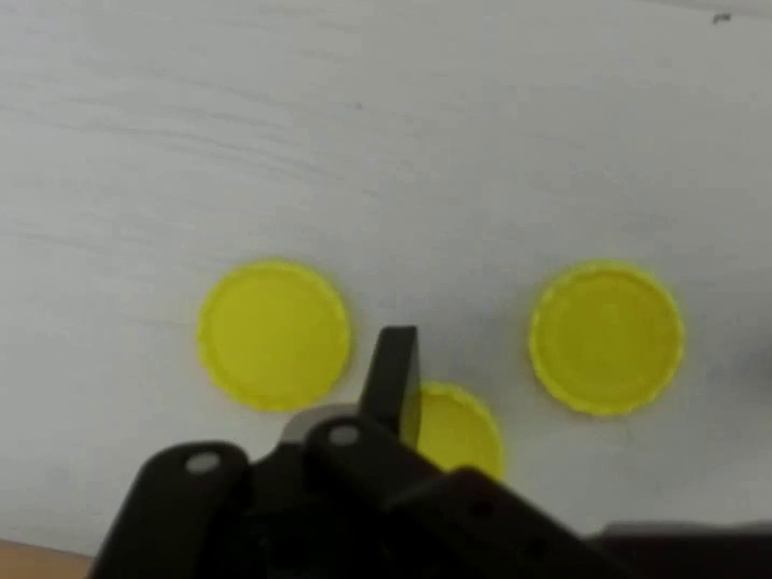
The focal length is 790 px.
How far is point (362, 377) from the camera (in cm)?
16.9
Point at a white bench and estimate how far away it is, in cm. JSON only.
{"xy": [117, 75], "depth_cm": 16.0}
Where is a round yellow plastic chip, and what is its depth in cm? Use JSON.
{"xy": [607, 337], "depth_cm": 16.3}
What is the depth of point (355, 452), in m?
0.110
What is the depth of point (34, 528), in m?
0.178
